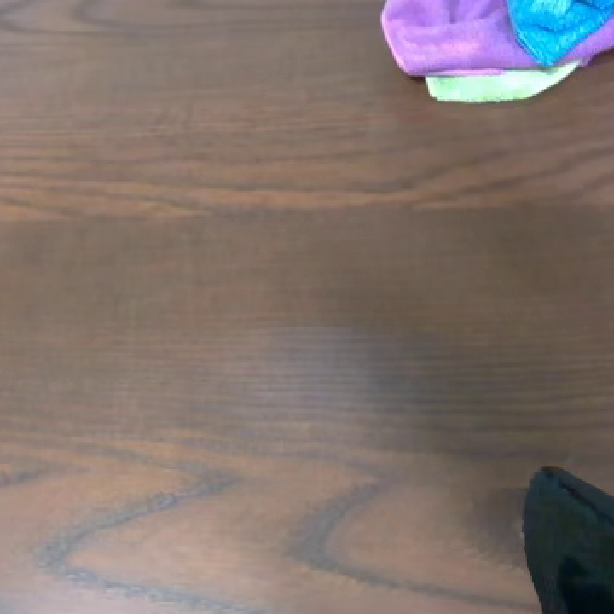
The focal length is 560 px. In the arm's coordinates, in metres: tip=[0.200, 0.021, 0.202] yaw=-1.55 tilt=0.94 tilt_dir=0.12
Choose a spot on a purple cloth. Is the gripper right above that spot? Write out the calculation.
Purple cloth: pixel (451, 34)
Going straight down, the gripper lands at: (312, 573)
Gap right in the image ~ 0.116 m
Gap up in the image ~ 0.339 m
Image right, in the arm's axes = (cos(yaw), sin(yaw)) = (cos(-1.55), sin(-1.55)) = (0.021, -1.000)
Image up, in the arm's axes = (-sin(yaw), cos(yaw)) = (1.000, 0.021)
Move = gap right * image right + gap up * image up = 0.116 * (0.021, -1.000) + 0.339 * (1.000, 0.021) = (0.341, -0.109) m
New position = tip + move = (0.200, 0.021) + (0.341, -0.109) = (0.541, -0.088) m
Length of the move = sqrt(0.341**2 + (-0.109)**2) = 0.358 m
Lined up (within 0.02 m)? 0.358 >= 0.02, so no
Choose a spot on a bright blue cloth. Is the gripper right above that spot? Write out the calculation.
Bright blue cloth: pixel (541, 26)
Going straight down, the gripper lands at: (312, 573)
Gap right in the image ~ 0.170 m
Gap up in the image ~ 0.322 m
Image right, in the arm's axes = (cos(yaw), sin(yaw)) = (cos(-1.55), sin(-1.55)) = (0.021, -1.000)
Image up, in the arm's axes = (-sin(yaw), cos(yaw)) = (1.000, 0.021)
Move = gap right * image right + gap up * image up = 0.170 * (0.021, -1.000) + 0.322 * (1.000, 0.021) = (0.326, -0.163) m
New position = tip + move = (0.200, 0.021) + (0.326, -0.163) = (0.526, -0.142) m
Length of the move = sqrt(0.326**2 + (-0.163)**2) = 0.364 m
Lined up (within 0.02 m)? 0.364 >= 0.02, so no
